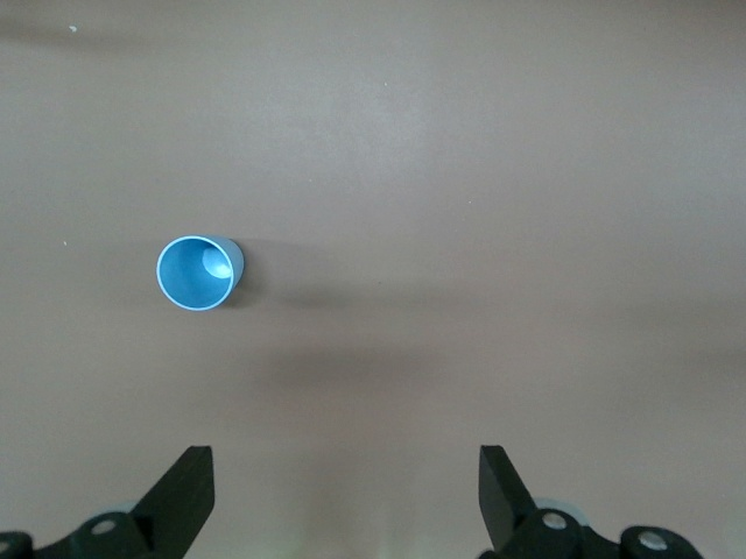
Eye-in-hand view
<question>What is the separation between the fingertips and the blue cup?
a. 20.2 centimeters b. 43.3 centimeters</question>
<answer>b.</answer>
